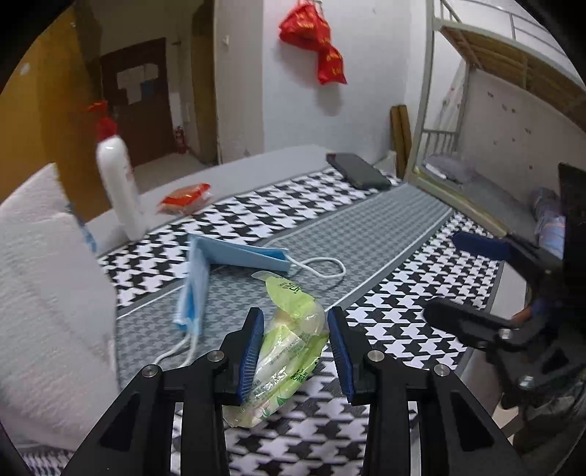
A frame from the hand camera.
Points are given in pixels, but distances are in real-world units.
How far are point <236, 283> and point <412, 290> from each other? 17.8 cm
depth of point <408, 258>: 24.3 cm
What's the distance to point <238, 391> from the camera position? 6.6 cm
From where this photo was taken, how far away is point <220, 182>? 37.7 cm
